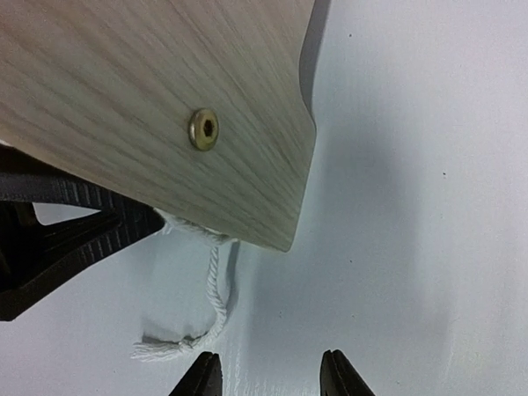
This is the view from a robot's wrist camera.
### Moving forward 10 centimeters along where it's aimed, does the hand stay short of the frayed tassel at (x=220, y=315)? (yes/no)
No.

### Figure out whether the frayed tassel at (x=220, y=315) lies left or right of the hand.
From what I can see, left.

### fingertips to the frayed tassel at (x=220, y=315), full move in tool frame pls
Shift 2.9 centimeters left, 4.0 centimeters down and 6.2 centimeters forward.

